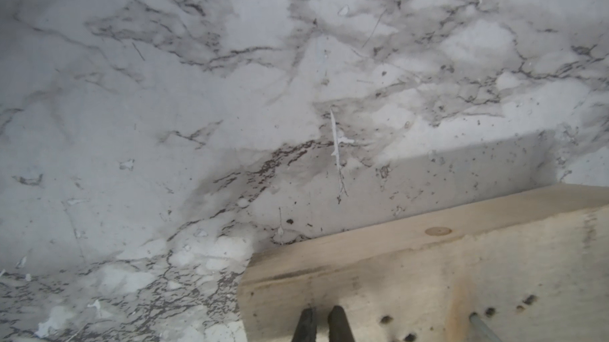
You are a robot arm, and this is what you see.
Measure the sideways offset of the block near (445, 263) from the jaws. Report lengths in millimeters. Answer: 51mm right
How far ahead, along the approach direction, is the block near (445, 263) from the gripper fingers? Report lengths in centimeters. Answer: 0.6cm
